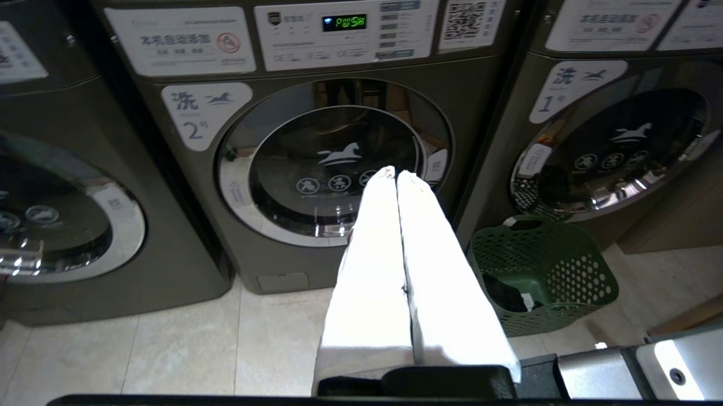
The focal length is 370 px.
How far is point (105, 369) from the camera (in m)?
1.117
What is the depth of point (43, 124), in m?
0.635
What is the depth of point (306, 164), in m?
0.825
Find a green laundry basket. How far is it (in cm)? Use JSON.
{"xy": [542, 271], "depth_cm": 129.1}
